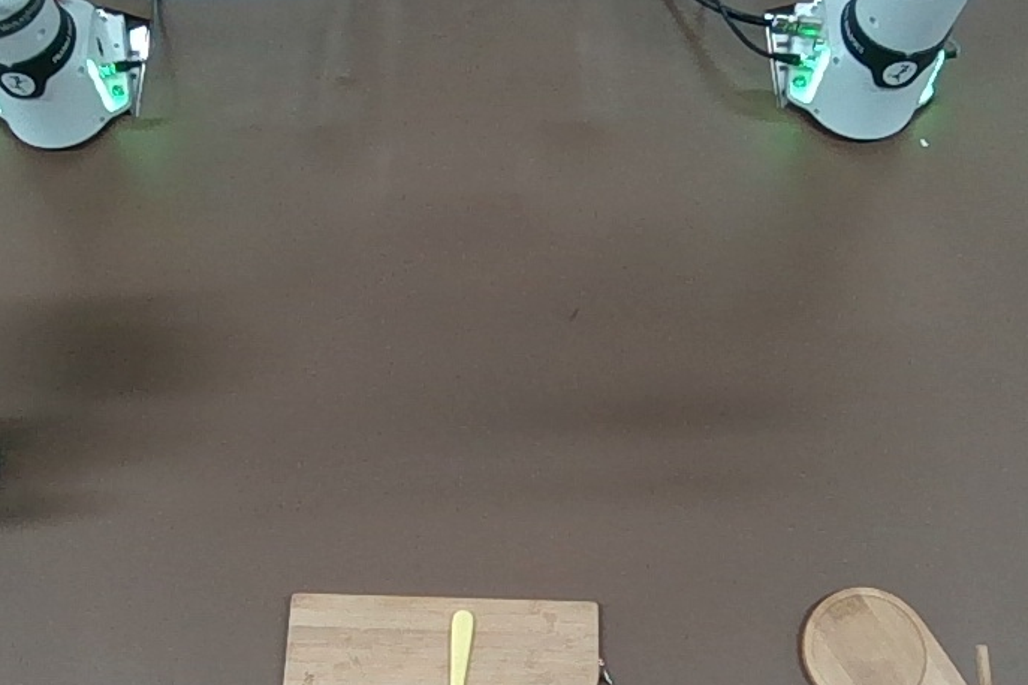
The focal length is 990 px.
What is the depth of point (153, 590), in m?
1.086
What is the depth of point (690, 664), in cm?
104.2
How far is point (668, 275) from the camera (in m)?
1.213
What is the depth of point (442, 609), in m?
1.057
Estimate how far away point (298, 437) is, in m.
1.146
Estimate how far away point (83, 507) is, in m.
1.122
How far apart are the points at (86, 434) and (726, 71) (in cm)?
95.0
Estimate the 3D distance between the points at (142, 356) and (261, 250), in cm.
19.7
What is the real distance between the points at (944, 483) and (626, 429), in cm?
36.1
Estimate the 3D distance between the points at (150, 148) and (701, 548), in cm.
86.3
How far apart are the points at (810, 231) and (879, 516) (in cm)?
37.1
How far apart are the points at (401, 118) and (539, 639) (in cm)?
69.5
